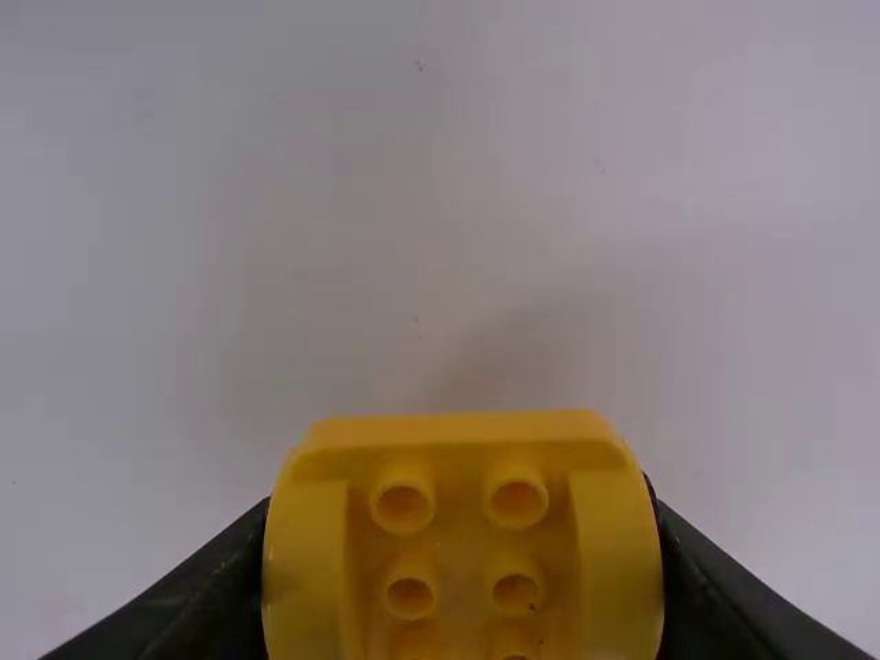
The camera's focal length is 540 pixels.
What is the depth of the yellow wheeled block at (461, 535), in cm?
7.9
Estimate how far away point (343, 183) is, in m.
0.105
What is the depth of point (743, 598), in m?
0.065
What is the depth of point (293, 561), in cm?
7.7
